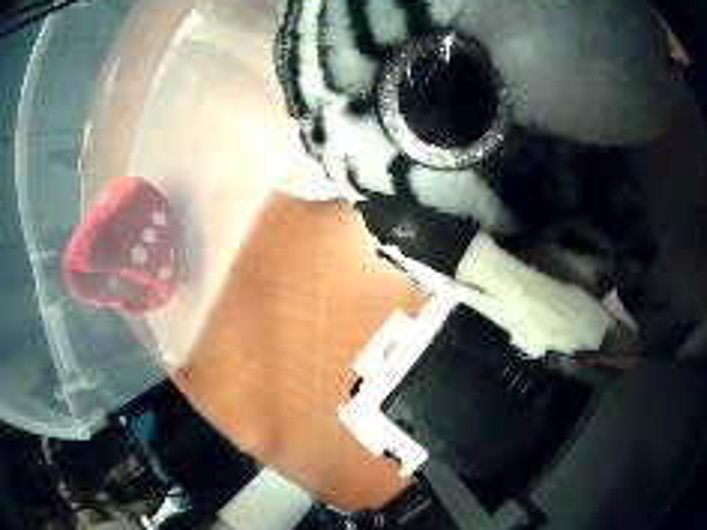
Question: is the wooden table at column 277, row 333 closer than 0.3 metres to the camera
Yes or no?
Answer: Yes.

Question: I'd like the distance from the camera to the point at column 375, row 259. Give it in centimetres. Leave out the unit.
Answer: 10.0

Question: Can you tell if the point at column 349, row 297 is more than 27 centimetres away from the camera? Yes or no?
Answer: No.

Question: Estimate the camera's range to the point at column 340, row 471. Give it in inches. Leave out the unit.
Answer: 5.8

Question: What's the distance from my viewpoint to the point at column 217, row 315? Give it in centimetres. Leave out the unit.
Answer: 16.6

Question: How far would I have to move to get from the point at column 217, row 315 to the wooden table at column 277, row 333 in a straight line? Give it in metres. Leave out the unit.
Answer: 0.071

